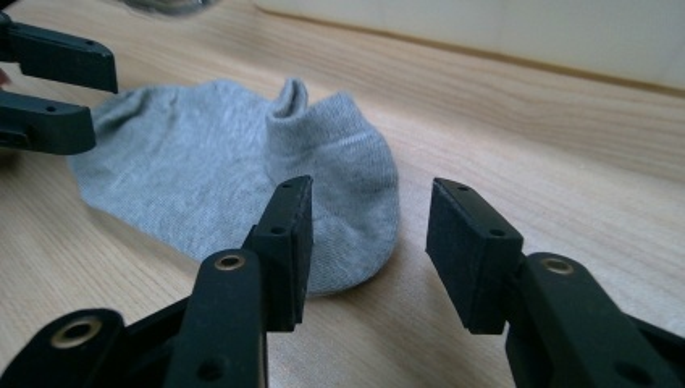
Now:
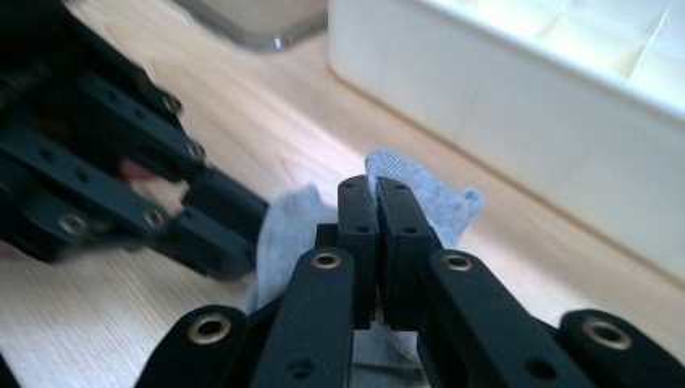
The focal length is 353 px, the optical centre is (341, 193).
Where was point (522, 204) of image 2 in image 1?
[477, 68]
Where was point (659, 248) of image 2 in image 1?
[659, 54]
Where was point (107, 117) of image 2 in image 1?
moved
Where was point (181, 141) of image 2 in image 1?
moved
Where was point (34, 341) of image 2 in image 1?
out of view
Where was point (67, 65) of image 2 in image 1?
moved
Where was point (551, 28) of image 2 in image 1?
out of view
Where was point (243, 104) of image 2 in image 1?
[172, 66]
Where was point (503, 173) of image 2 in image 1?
[446, 41]
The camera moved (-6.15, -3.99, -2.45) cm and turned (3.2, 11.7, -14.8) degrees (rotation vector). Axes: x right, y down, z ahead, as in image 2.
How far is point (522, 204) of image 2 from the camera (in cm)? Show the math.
Same point in image 1: (477, 68)
Lens distortion: small
Corrected for the turn = (477, 68) rotated by (-3.2, -11.7, 14.8) degrees = (421, 123)
Disparity in x = 421 - 522 = -101 px
Pixels from centre = 421 - 341 = 80 px
Depth = (focal length * move right - pixels from centre * move ahead) / disparity = (353 * (-6.15) - 80 * (-2.45)) / (-101) = (-2170.95 - (-196)) / (-101) = -1974.95 / (-101) = 19.6 cm
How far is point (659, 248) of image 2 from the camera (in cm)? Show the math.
Same point in image 1: (659, 54)
Lens distortion: small
Corrected for the turn = (659, 54) rotated by (-3.2, -11.7, 14.8) degrees = (562, 158)
Disparity in x = 562 - 659 = -97 px
Pixels from centre = 562 - 341 = 221 px
Depth = (focal length * move right - pixels from centre * move ahead) / disparity = (353 * (-6.15) - 221 * (-2.45)) / (-97) = (-2170.95 - (-541.45)) / (-97) = -1629.5 / (-97) = 16.8 cm
